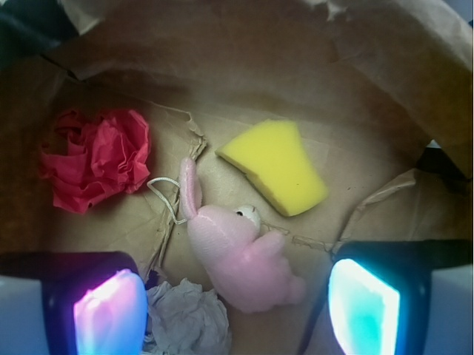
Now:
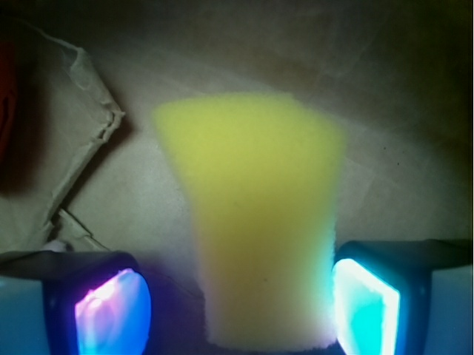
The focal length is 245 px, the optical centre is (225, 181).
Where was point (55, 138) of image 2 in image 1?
[167, 157]
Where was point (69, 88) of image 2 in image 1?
[169, 130]
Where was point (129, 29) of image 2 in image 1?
[194, 94]
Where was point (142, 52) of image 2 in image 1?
[203, 105]
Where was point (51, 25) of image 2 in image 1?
[145, 95]
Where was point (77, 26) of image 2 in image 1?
[162, 95]
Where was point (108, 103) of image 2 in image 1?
[198, 135]
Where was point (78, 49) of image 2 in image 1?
[168, 109]
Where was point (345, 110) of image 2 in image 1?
[309, 118]
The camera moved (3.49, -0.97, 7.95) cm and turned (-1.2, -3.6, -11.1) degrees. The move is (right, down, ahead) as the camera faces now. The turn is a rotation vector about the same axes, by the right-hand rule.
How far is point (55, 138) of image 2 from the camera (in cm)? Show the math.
Match in image 1: (167, 157)
Lens distortion: too large to triangulate
Estimated depth ≈ 8.1 cm
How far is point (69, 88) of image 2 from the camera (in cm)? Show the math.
Match in image 1: (169, 130)
Lens distortion: too large to triangulate
Estimated depth ≈ 8.1 cm
